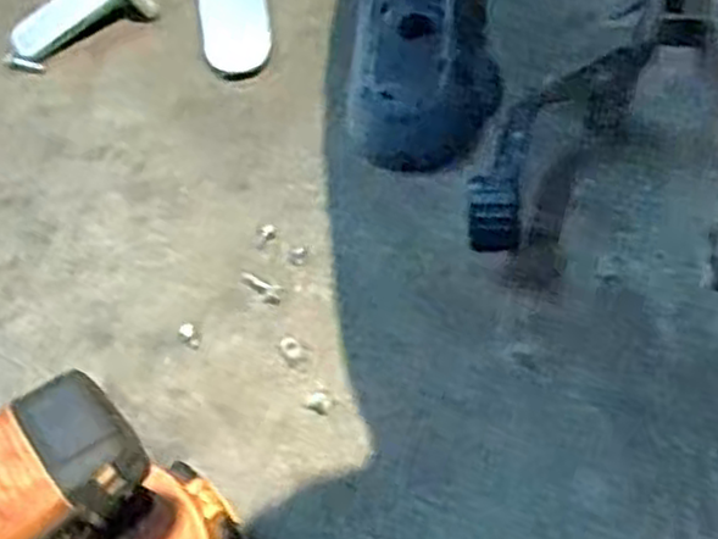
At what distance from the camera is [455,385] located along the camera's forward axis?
1.975ft

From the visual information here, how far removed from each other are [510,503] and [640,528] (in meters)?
0.079

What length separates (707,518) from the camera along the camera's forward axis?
550 millimetres

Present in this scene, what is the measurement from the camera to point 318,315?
24.84 inches

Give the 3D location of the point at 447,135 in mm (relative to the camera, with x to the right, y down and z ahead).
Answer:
(66, -99, 671)

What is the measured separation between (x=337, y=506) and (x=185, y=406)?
0.389 feet

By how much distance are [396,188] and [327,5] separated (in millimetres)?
207

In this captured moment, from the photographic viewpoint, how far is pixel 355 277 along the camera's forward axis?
643 mm

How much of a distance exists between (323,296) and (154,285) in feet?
0.390

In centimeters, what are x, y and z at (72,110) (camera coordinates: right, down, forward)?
(-22.7, -12.6, 72.4)

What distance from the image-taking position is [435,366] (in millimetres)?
609

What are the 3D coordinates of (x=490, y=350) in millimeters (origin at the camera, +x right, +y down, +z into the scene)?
(89, 54, 613)

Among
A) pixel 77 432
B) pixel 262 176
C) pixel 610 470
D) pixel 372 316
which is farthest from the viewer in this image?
pixel 262 176

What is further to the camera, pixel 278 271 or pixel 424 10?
pixel 424 10

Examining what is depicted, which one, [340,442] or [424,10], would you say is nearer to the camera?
[340,442]

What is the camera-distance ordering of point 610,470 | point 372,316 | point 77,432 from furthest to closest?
point 372,316
point 610,470
point 77,432

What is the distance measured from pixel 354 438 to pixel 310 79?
30.4 centimetres

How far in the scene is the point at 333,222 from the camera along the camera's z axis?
668 millimetres

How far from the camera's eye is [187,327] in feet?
2.051

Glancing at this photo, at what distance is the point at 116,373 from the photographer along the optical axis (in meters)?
0.614

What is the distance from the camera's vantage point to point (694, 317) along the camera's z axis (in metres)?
0.601

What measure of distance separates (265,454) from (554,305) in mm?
218

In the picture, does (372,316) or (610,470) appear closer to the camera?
(610,470)
